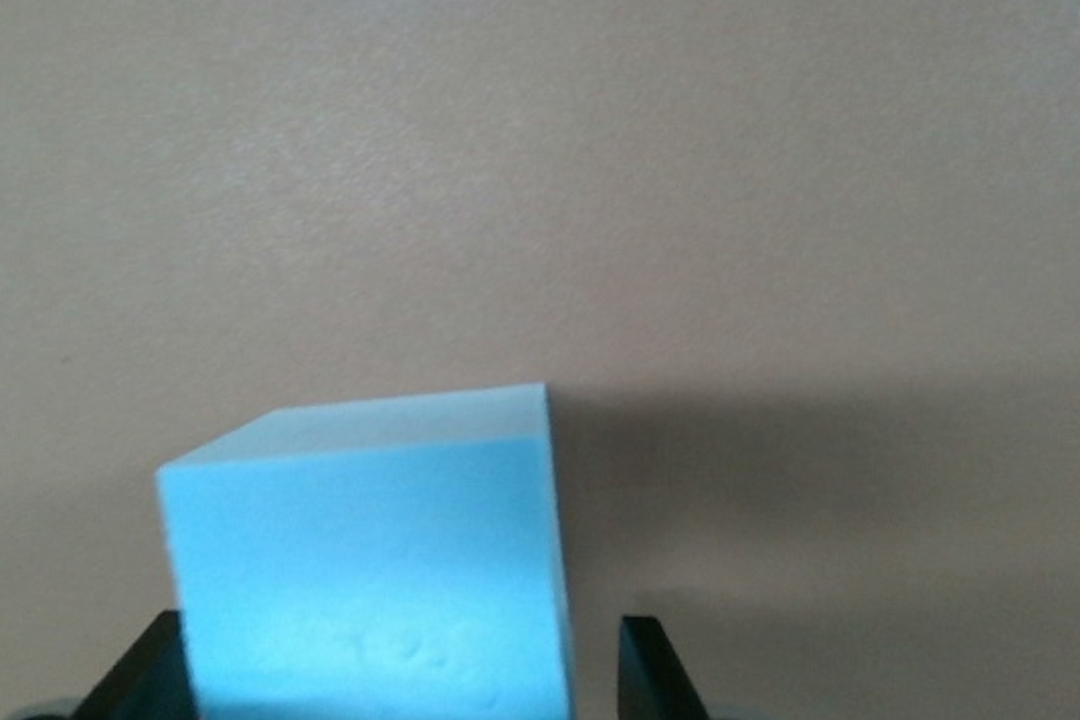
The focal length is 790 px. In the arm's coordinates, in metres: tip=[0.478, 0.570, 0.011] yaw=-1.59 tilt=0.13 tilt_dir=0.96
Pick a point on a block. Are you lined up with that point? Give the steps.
Block: at (375, 634)
Where the gripper would land: (416, 637)
Gap right in the picture ≈ 0.001 m
Gap up in the picture ≈ 0.019 m
Picture right, in the arm's axes = (cos(yaw), sin(yaw)) = (cos(-1.59), sin(-1.59)) = (-0.019, -1.000)
Picture up, in the arm's axes = (-sin(yaw), cos(yaw)) = (1.000, -0.019)
Move = gap right × picture right + gap up × picture up = 0.001 × (-0.019, -1.000) + 0.019 × (1.000, -0.019) = (0.019, -0.001) m
New position = tip + move = (0.478, 0.570) + (0.019, -0.001) = (0.497, 0.569) m
Length of the move = √(0.019² + (-0.001)²) = 0.019 m
Lined up (within 0.02 m)? 0.019 < 0.02, so yes
